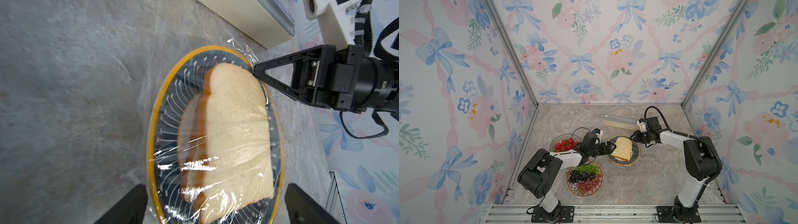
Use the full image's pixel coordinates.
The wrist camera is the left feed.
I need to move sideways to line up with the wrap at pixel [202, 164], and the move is 11mm left.
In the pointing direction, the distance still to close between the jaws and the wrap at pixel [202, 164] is 22mm.
